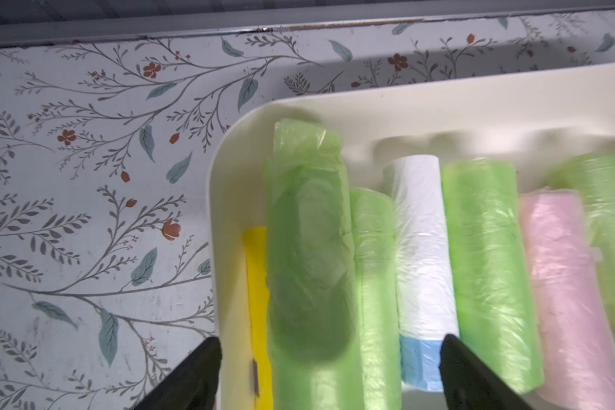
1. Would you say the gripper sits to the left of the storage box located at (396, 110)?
yes
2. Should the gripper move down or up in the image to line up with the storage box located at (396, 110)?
up
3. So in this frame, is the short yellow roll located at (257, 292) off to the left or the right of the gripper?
left
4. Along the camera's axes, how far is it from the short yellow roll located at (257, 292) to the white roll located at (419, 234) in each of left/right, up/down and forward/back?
10.9 centimetres to the right, 3.7 centimetres up, 0.1 centimetres back
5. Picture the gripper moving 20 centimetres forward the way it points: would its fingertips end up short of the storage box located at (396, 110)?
no
